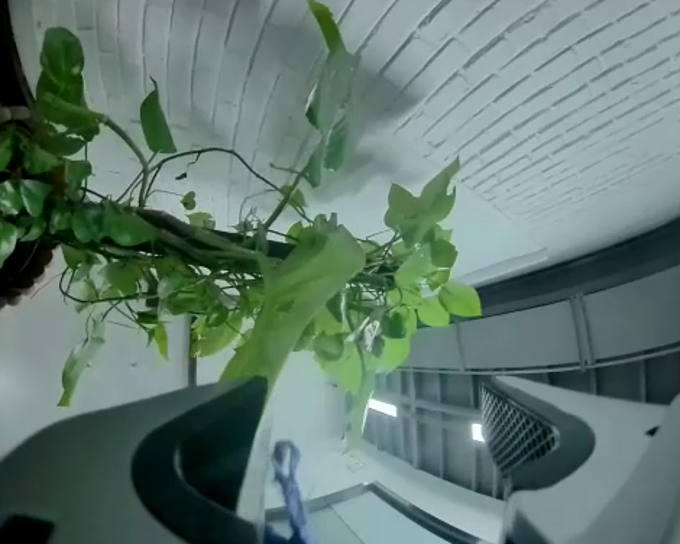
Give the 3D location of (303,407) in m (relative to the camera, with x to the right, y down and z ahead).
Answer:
(-0.845, 2.824, 4.190)

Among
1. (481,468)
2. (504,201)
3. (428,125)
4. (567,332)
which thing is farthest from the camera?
(481,468)

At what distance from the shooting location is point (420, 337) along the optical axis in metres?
2.772

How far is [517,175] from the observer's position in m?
0.625

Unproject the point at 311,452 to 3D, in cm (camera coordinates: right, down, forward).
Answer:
(-66.6, 348.6, 357.0)

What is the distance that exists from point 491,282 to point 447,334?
0.824 metres

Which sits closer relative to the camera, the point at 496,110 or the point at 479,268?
the point at 496,110

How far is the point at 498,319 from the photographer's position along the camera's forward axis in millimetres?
1827

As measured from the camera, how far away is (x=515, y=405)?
2.08 inches

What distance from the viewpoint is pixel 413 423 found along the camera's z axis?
2.958m

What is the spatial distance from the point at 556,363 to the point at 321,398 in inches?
175.09

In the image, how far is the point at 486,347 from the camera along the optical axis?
188.1cm

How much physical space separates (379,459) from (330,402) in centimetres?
171.7

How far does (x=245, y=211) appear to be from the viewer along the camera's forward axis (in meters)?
0.929

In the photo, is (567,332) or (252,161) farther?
(567,332)

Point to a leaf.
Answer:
(285, 304)

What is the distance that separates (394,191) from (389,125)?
191 mm

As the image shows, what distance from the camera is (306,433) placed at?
389.8cm
